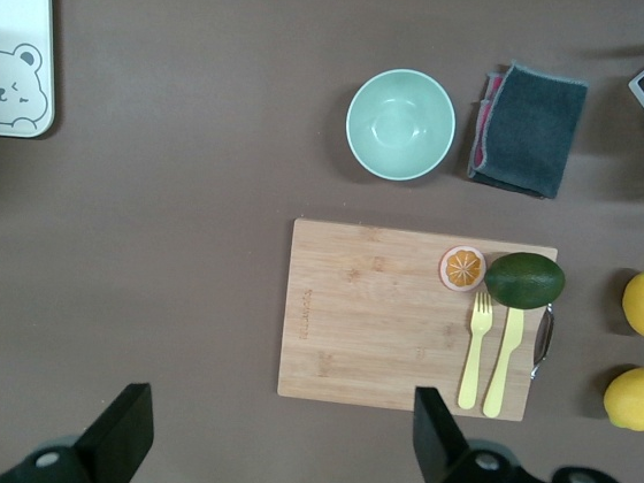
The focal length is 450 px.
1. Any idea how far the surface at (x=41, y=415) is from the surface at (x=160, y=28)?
0.548 m
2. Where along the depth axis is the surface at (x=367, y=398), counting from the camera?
0.592 m
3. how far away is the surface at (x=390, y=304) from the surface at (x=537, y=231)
0.207 m
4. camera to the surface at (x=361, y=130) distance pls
0.522 m
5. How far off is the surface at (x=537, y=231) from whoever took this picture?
0.562 m
